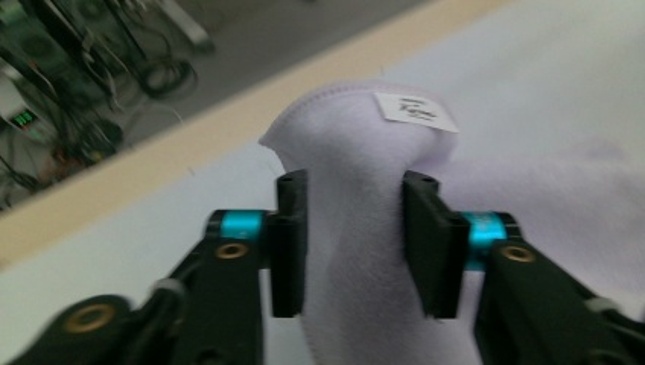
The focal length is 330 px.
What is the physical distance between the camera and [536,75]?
11.87 inches

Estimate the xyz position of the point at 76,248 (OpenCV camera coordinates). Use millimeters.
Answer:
(-182, 50, 243)

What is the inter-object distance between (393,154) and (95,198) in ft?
0.922

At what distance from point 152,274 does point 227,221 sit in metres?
0.181

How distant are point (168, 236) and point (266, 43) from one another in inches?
47.80

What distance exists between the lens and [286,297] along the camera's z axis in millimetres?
79

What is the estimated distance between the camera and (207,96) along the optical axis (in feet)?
3.844

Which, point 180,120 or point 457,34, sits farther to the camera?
point 180,120

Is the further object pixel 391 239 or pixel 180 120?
pixel 180 120

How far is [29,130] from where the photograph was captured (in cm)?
106.5

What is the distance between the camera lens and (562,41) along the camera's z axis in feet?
1.063

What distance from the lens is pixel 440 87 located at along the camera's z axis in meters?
0.301

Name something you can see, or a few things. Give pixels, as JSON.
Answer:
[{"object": "little white tag", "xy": [417, 111]}]

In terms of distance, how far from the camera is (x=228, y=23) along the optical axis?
54.73 inches

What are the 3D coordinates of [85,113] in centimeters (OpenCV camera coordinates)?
(-84.3, -24.6, 117.2)

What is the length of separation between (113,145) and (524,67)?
1.161 metres

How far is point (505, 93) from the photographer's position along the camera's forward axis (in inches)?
11.47

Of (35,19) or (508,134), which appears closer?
(508,134)
